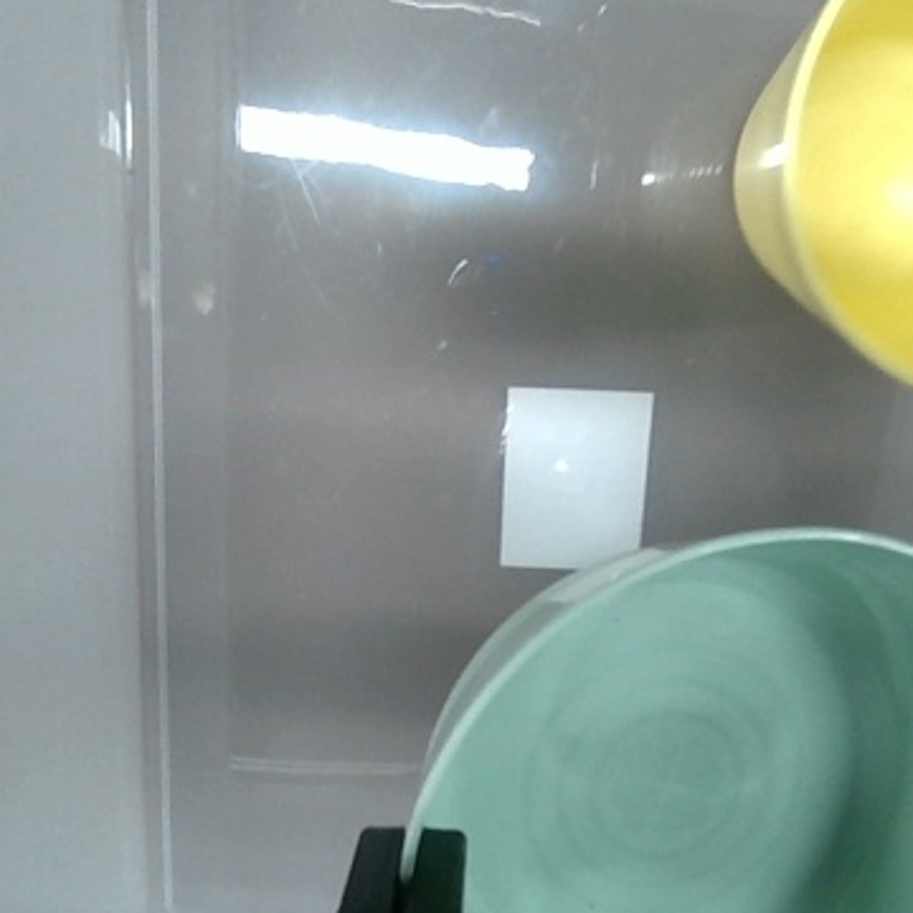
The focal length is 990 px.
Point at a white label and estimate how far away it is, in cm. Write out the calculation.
Location: (574, 475)
Endpoints: (502, 477), (647, 480)
Size in pixels = √((647 - 502)² + (480 - 477)²) = 145 px
Physical size ≈ 3.6 cm
Depth = focal length × physical size / size in pixels = 990 × 3.6 / 145 = 24.6 cm
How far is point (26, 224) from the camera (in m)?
0.227
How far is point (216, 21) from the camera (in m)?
0.219
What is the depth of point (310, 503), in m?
0.253
